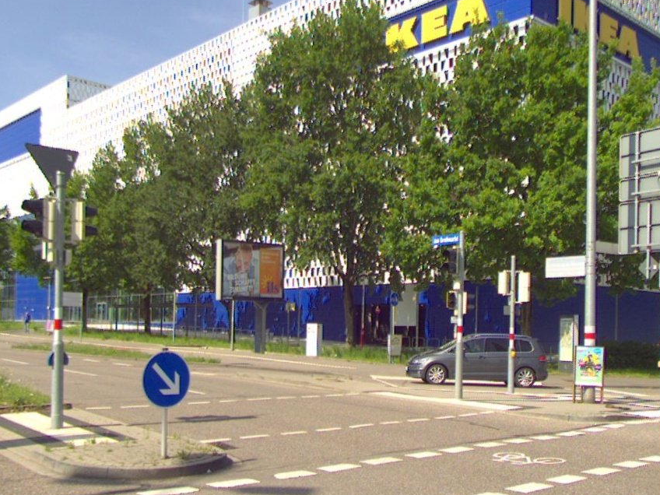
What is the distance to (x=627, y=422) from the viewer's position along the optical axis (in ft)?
42.0

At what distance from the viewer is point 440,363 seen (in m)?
24.2

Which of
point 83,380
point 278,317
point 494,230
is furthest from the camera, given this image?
point 278,317

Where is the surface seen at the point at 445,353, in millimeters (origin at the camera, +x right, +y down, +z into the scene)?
(3604, 3214, 24187)

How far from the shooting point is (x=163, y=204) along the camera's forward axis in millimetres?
50806

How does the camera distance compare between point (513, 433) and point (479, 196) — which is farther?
point (479, 196)

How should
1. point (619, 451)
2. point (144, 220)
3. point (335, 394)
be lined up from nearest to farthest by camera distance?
point (619, 451) → point (335, 394) → point (144, 220)

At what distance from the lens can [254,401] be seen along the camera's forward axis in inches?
580

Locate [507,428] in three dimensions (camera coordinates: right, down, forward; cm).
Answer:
(274, 271, 1190)

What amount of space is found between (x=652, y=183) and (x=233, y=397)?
36.3 ft

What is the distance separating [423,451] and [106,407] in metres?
6.34

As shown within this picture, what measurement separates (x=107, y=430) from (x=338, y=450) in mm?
3388

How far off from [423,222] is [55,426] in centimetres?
3012

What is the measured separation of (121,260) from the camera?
58.4 meters

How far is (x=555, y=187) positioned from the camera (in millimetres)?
31212

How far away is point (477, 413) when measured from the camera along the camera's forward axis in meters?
13.7

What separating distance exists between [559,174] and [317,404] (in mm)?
20006

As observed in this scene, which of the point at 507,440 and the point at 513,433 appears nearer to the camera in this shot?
the point at 507,440

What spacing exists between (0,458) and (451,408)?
27.9ft

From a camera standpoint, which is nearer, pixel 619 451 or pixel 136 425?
pixel 619 451

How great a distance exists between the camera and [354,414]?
43.2 feet

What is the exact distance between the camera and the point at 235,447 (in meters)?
9.33

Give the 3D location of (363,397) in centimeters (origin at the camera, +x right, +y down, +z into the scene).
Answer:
(73, 309, 1639)
